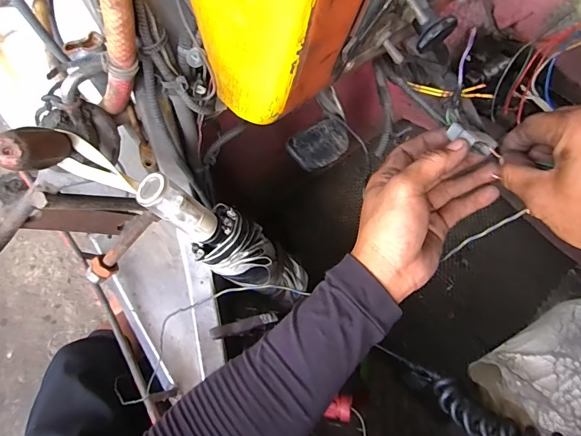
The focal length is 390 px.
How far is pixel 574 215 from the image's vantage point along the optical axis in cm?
24.8

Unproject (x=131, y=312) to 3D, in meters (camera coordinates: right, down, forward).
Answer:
(-0.278, 0.164, 0.656)

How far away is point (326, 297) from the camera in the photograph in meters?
0.30

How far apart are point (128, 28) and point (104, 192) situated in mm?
188

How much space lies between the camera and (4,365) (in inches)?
42.77

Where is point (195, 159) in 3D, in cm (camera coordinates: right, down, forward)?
(-10.1, -6.2, 40.4)

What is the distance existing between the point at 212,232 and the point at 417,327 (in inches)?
15.18

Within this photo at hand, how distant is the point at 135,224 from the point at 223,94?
23.3cm

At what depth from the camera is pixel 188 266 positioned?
415 mm

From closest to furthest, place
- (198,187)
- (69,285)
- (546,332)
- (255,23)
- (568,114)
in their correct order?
(255,23)
(568,114)
(546,332)
(198,187)
(69,285)

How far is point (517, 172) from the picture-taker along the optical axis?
0.955ft

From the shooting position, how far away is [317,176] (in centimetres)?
74.0

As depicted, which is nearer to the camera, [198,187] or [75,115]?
[75,115]

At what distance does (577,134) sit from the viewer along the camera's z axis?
243 millimetres

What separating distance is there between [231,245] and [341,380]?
0.16m

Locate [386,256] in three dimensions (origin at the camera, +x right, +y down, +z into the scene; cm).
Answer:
(7.3, 3.0, 30.2)

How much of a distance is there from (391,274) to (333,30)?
17.9 centimetres

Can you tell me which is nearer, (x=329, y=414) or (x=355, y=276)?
(x=355, y=276)

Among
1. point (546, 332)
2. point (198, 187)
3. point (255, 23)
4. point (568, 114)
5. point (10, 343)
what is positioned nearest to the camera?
point (255, 23)

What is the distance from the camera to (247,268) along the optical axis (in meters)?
0.41

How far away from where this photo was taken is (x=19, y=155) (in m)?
0.22

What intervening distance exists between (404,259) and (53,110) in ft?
0.97

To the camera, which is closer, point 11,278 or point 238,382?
point 238,382
